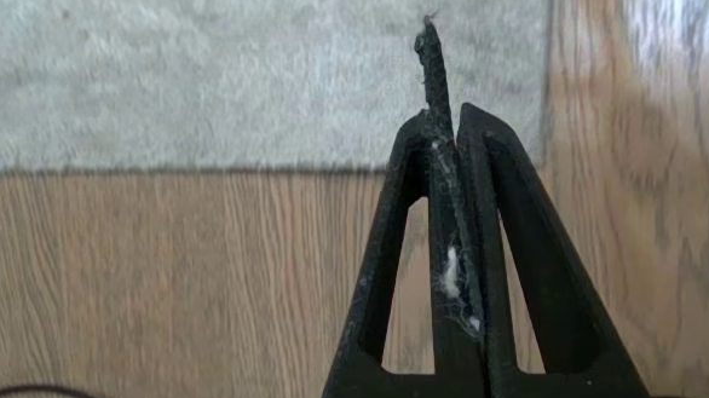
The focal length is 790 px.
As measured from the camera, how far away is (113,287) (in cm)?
59.6

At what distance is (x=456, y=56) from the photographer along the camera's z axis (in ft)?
1.720

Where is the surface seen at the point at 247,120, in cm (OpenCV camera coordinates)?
(-7.4, -5.5, 55.5)

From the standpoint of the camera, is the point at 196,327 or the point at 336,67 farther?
the point at 196,327

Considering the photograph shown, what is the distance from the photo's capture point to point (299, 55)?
1.784 ft

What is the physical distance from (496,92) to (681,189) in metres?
0.155

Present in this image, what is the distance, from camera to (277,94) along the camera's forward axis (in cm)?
54.9

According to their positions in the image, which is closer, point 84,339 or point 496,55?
point 496,55

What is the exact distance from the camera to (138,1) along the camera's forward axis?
1.796 feet

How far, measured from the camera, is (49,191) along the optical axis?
1.919 feet

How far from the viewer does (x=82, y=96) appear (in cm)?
56.2

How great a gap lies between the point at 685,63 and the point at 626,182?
0.305 feet

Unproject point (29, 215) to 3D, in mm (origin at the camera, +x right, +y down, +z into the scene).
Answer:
(-238, 13, 590)

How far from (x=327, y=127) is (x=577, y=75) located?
180 millimetres

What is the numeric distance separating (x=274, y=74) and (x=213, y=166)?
79 millimetres

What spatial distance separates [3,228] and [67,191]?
0.058 meters

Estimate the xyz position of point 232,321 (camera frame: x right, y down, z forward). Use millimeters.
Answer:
(-90, 91, 595)

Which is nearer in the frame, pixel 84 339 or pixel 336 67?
pixel 336 67

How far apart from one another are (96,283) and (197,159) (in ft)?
0.413

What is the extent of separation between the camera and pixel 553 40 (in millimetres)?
545

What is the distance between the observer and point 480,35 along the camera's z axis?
0.529 metres
